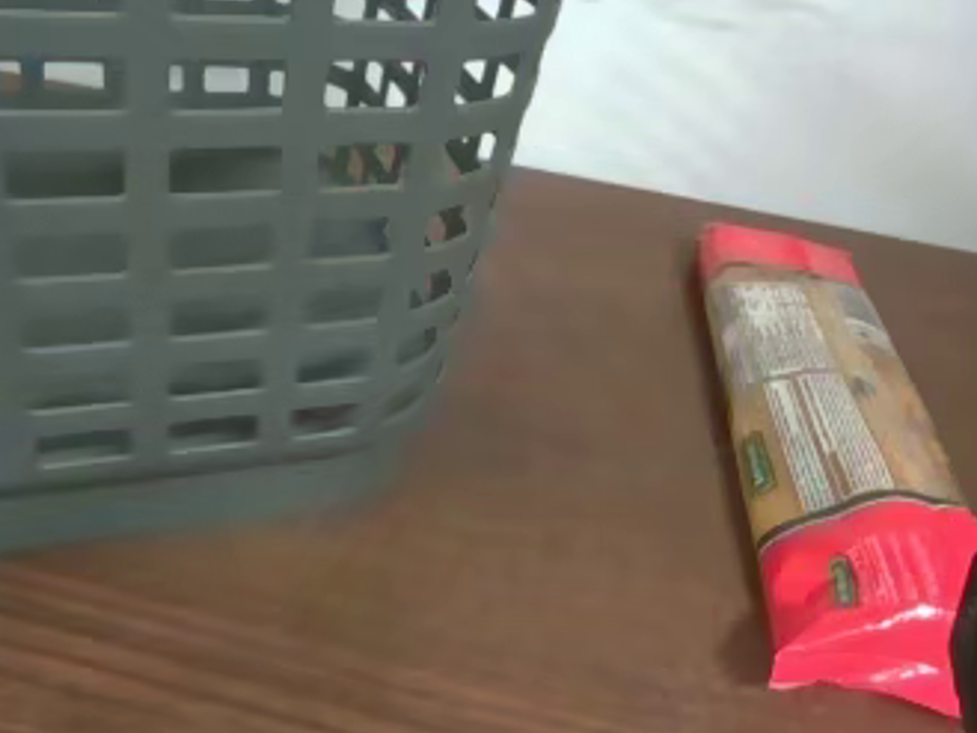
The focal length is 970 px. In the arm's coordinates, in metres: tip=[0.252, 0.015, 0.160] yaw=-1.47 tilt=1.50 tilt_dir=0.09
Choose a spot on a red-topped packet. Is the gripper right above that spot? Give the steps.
Red-topped packet: pixel (865, 529)
Where the gripper would land: below the picture
Error right in the picture: about 0.153 m
Error up in the picture: about 0.168 m
Picture right, in the arm's axes = (cos(yaw), sin(yaw)) = (cos(-1.47), sin(-1.47)) = (0.101, -0.995)
Picture up, in the arm's axes = (-sin(yaw), cos(yaw)) = (0.995, 0.101)
Move = error right * picture right + error up * picture up = 0.153 * (0.101, -0.995) + 0.168 * (0.995, 0.101) = (0.183, -0.135) m
Goal = tip + move = (0.252, 0.015) + (0.183, -0.135) = (0.435, -0.120) m
Length of the move = sqrt(0.183^2 + (-0.135)^2) = 0.227 m
Lined up (within 0.02 m)? 0.227 >= 0.02, so no
